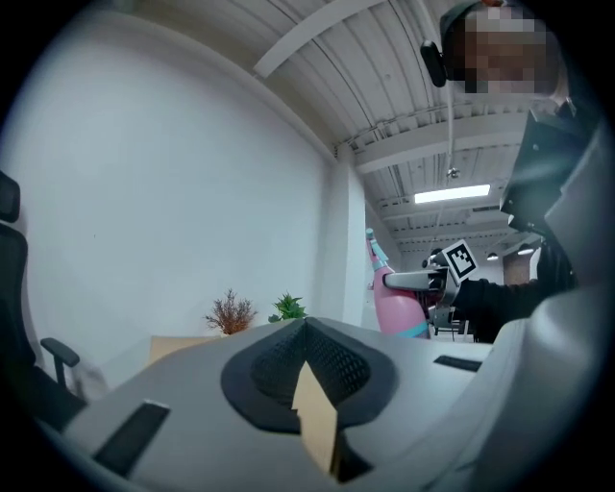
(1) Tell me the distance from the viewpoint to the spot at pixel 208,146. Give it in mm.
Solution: 1113 mm
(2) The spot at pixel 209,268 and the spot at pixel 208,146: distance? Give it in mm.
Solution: 1206 mm
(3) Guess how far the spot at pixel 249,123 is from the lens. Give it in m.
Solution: 1.443 m
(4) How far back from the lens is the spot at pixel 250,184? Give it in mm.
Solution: 1500 mm
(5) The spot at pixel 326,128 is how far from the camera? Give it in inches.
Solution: 99.2 in
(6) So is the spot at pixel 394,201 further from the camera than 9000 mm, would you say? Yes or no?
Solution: No
